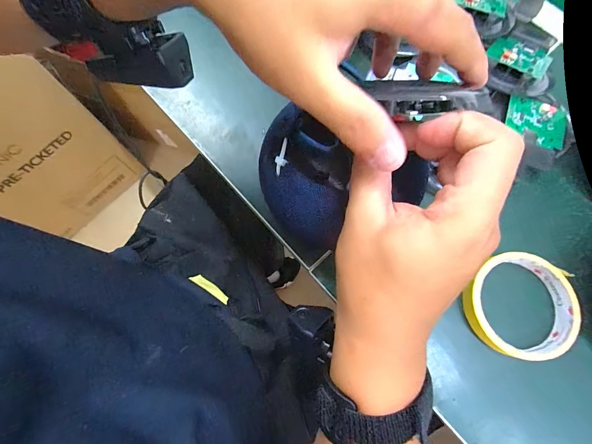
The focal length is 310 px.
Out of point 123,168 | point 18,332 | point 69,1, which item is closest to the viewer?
point 69,1

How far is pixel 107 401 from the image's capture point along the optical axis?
0.762 feet

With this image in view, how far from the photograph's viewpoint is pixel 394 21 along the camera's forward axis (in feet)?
0.471

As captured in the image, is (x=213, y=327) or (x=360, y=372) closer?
(x=360, y=372)

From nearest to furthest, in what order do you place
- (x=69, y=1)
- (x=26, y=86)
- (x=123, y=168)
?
(x=69, y=1), (x=26, y=86), (x=123, y=168)

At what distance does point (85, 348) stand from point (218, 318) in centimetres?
16.2

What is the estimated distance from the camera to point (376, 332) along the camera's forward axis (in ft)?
0.548

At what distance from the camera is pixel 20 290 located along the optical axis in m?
0.220

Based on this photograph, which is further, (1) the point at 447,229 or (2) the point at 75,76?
(2) the point at 75,76

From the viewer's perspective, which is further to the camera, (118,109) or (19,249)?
(118,109)

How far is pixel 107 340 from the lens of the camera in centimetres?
26.1

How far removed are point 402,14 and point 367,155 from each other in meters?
0.064

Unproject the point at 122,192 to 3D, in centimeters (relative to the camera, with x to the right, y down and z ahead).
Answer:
(-63.1, -10.6, 111.7)

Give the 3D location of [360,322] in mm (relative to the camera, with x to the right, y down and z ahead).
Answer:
(36, 57, 172)

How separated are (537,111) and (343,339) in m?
0.306

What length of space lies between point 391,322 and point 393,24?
0.148 m

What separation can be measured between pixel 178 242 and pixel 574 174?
18.17 inches

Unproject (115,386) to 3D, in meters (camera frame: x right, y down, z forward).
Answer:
(-0.144, 0.131, 0.244)

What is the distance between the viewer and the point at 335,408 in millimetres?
183

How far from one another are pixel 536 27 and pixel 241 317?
1.613 ft

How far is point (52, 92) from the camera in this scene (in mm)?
782

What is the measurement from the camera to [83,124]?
86.0 cm

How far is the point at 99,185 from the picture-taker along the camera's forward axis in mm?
1015
